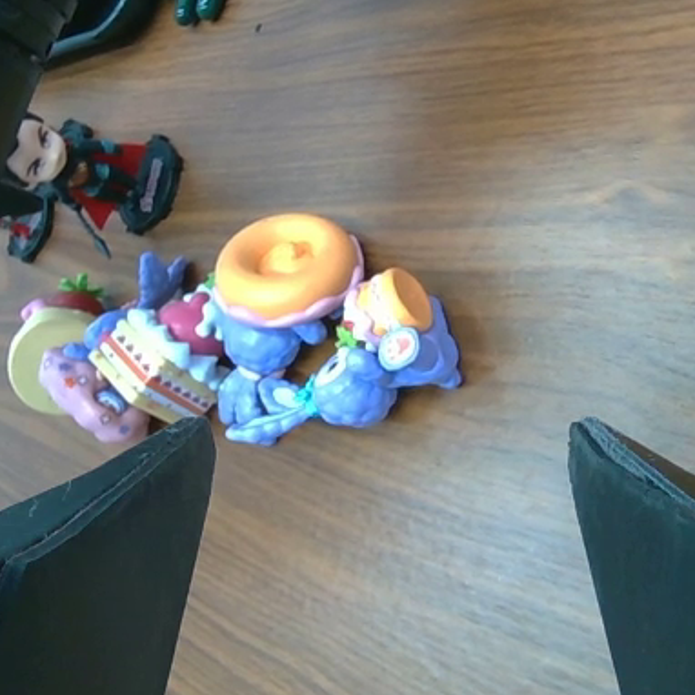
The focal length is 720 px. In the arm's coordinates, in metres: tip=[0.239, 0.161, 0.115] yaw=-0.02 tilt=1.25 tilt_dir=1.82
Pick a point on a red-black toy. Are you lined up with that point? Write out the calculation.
Red-black toy: at (88, 181)
Going straight down, the gripper lands at: (590, 470)
Gap right in the image ≈ -0.249 m
Gap up in the image ≈ 0.166 m
Image right, in the arm's axes = (cos(yaw), sin(yaw)) = (cos(-0.02), sin(-0.02)) = (1.000, -0.020)
Image up, in the arm's axes = (-sin(yaw), cos(yaw)) = (0.020, 1.000)
Move = gap right × image right + gap up × image up = -0.249 × (1.000, -0.020) + 0.166 × (0.020, 1.000) = (-0.246, 0.171) m
Goal = tip + move = (0.239, 0.161) + (-0.246, 0.171) = (-0.007, 0.332) m
Length of the move = √((-0.246)² + 0.171²) = 0.300 m
Lined up (within 0.02 m)? 0.300 ≥ 0.02, so no
